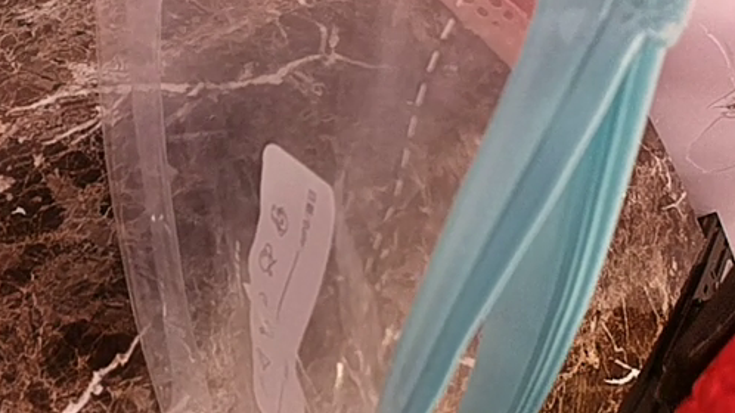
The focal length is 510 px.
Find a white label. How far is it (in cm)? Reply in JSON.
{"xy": [290, 251], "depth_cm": 24.8}
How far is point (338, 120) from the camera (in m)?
0.281
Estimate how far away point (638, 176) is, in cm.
46.3
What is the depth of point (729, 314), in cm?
6.7
